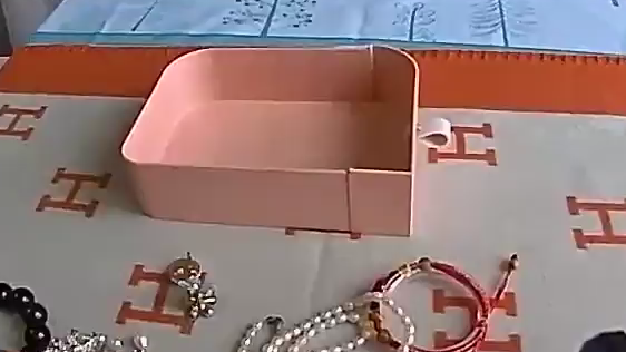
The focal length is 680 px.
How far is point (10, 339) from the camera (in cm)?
35.6
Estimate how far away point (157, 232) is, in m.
0.415
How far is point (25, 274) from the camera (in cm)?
39.5
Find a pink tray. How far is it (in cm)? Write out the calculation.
Position in the image: (244, 136)
Edge pixels: (131, 129), (414, 142)
Size in pixels = sqrt((414 - 131)^2 + (142 - 129)^2) = 283 px
True size: about 18.4 cm
Depth = focal length * true size / size in pixels = 680 * 18.4 / 283 = 44.2 cm
